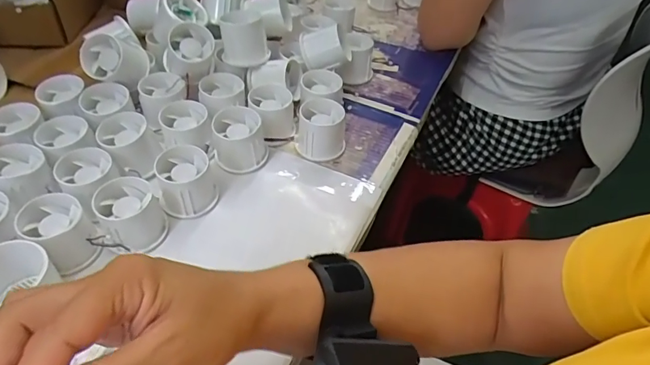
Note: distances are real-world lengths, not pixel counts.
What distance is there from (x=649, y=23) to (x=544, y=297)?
0.77 metres

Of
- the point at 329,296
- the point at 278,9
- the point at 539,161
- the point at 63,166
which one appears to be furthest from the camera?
the point at 539,161

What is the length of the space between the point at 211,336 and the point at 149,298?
0.03 m

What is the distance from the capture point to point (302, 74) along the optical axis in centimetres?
55.3

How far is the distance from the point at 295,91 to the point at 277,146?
8.9 cm

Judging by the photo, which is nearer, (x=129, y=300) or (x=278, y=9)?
(x=129, y=300)

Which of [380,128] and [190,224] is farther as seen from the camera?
[380,128]

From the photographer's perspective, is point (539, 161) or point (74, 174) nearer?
point (74, 174)

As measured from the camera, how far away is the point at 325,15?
26.31 inches

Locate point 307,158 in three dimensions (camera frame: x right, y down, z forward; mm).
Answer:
(-20, -27, 508)

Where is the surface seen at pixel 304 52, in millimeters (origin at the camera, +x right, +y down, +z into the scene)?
(-26, -160, 551)

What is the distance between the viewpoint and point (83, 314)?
0.18 m

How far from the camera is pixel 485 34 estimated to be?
715mm

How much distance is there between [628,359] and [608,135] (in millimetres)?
642

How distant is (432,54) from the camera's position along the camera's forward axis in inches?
27.18

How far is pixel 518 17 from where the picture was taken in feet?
2.19

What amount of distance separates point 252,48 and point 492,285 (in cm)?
37.4

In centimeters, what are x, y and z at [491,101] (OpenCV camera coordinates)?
(28.9, -14.1, 77.5)

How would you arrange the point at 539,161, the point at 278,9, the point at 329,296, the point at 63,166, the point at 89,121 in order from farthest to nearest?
the point at 539,161, the point at 278,9, the point at 89,121, the point at 63,166, the point at 329,296

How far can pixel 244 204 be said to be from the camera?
1.539ft

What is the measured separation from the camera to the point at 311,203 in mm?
478

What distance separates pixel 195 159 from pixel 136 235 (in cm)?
9.2

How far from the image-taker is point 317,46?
550mm
